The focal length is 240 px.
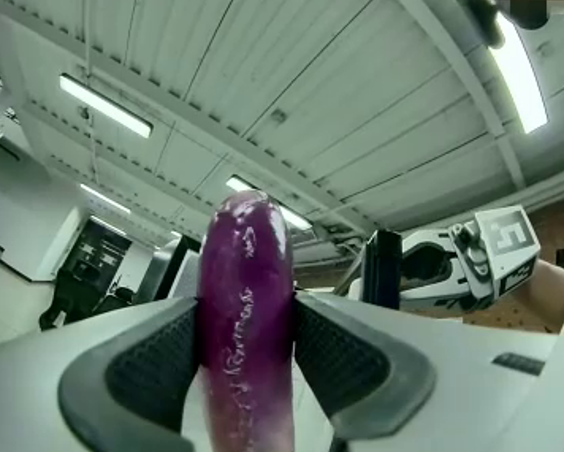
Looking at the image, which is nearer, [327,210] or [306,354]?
[306,354]

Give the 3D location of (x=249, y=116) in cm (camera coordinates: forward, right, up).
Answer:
(214.4, -29.9, 106.1)

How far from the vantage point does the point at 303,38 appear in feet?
4.561

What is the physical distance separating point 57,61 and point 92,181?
10.011ft

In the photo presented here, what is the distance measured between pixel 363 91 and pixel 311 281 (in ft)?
11.206

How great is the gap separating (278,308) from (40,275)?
6.991 meters

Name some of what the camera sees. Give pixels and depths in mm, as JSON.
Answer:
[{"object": "eggplant", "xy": [246, 317], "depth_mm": 97}]

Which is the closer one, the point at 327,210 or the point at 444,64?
the point at 444,64

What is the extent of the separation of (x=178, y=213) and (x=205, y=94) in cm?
305.8

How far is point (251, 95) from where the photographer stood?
1.918 metres

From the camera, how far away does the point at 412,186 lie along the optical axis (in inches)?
102.56

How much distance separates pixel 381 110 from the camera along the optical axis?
6.008 feet

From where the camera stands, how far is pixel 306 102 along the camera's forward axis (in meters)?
1.897

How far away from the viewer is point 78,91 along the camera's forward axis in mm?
1597

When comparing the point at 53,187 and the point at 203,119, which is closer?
the point at 203,119

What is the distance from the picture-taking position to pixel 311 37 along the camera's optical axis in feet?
4.511

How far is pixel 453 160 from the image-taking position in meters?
2.142

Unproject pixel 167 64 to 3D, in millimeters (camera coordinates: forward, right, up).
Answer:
(1692, -1023, 1459)
